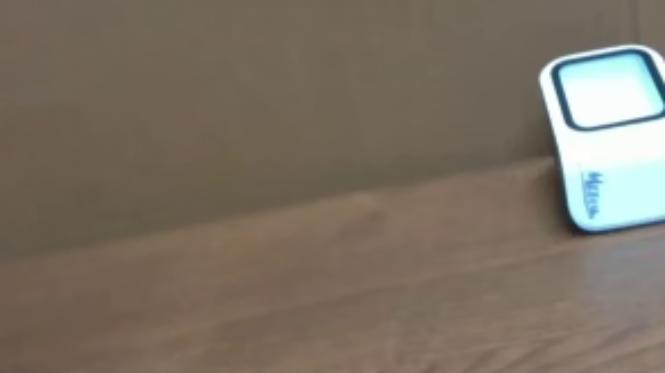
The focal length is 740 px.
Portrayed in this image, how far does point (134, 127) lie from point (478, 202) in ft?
1.005

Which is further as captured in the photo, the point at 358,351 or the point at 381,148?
the point at 381,148

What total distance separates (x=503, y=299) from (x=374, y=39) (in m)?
0.263

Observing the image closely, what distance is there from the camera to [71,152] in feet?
2.291

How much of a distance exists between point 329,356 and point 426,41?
0.285 m

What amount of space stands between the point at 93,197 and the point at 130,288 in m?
0.160

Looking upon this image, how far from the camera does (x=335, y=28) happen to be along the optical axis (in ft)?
1.994

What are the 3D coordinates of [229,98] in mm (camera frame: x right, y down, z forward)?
(-82, -72, 649)

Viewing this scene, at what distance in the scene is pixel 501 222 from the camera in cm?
52.0

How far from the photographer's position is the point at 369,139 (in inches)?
25.25

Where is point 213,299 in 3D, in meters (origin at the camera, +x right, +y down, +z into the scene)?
(-0.081, 0.080, 0.530)

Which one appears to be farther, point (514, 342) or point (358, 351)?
point (358, 351)

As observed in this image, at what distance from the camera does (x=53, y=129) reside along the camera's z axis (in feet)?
2.270

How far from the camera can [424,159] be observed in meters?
0.640

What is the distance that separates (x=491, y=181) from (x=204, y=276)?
0.768 feet

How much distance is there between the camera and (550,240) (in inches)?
18.79

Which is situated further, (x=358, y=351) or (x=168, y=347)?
(x=168, y=347)

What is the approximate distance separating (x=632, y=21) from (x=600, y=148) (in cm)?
16.4

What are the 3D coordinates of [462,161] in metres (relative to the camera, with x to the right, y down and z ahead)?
(0.113, -0.022, 0.635)

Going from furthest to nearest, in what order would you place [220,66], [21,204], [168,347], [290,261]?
[21,204]
[220,66]
[290,261]
[168,347]

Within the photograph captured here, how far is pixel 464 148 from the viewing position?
0.628 meters

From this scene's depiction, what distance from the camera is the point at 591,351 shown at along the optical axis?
363 millimetres

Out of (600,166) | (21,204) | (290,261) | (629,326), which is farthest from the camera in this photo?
(21,204)
